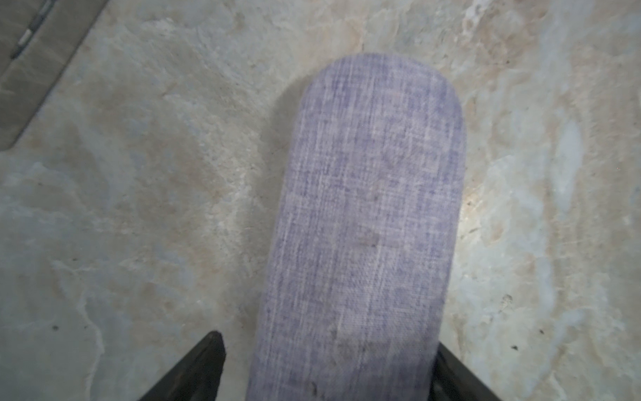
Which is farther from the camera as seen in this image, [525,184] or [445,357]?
[525,184]

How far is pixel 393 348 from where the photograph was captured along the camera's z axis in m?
0.07

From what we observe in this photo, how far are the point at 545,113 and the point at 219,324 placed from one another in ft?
0.56

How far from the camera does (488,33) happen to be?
0.10 meters

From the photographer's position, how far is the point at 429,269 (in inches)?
2.79

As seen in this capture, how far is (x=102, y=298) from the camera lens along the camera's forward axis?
10.4 cm

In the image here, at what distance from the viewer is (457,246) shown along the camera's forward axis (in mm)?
105

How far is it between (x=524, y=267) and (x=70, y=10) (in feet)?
0.70

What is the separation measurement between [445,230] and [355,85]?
5.0 cm

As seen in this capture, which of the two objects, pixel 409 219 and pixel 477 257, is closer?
pixel 409 219

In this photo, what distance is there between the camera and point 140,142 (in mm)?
104

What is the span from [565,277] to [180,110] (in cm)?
18.5

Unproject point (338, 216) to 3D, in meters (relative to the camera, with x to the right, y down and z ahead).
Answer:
(0.005, 0.005, 0.070)

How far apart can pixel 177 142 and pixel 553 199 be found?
169 mm

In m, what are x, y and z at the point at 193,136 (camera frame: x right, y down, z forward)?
(-0.056, -0.026, 0.104)

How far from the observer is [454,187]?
0.07 m

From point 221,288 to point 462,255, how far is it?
0.11m

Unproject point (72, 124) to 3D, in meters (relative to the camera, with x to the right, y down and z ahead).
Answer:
(-0.109, -0.031, 0.104)

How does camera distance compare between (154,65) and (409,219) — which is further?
(154,65)

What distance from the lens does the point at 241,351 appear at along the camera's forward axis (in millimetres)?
104

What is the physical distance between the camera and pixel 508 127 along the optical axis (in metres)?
0.10
